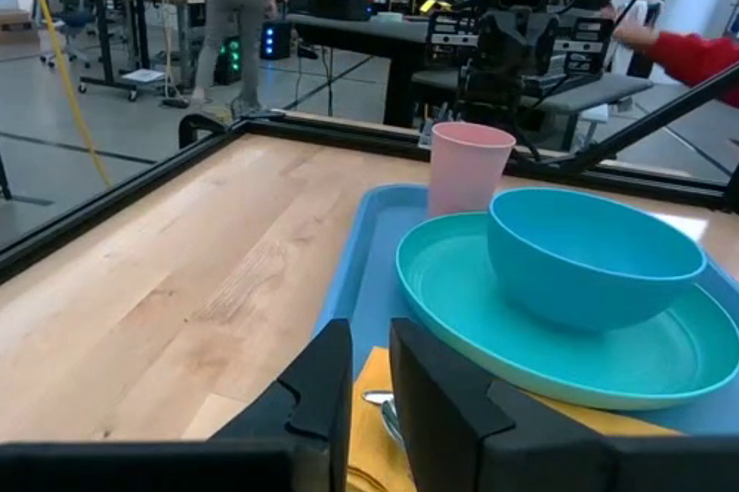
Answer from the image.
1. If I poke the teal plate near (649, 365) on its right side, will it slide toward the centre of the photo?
yes
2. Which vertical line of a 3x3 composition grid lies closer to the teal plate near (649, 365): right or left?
right
